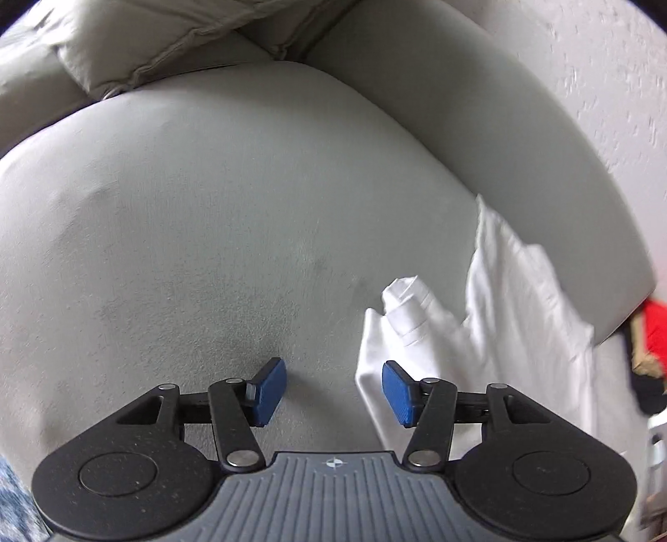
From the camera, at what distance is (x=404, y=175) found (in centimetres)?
37.6

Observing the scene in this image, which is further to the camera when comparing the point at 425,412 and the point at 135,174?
the point at 135,174

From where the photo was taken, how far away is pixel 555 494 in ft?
0.13

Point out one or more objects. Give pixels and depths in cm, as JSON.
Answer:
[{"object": "grey sofa seat", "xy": [209, 230], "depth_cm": 20.9}, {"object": "curved backrest", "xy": [501, 146], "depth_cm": 40.7}]

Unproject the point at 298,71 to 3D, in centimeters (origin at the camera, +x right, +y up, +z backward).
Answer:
(-6.0, 34.8, -38.8)

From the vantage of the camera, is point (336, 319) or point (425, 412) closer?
point (425, 412)

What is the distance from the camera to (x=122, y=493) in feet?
0.13

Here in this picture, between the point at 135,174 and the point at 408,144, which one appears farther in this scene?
the point at 408,144

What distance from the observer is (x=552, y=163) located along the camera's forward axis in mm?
391

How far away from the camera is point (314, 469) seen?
0.06m

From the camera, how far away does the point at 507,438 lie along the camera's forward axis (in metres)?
0.06

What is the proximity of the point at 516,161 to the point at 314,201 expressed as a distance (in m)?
0.37

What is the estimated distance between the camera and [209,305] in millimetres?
184

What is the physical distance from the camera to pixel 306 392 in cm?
18.7

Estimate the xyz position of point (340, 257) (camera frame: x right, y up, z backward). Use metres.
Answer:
(0.003, 0.032, -0.259)

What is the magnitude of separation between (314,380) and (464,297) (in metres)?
0.21

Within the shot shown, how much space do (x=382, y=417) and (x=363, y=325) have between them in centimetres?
7.5

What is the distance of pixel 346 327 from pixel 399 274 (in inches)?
3.41
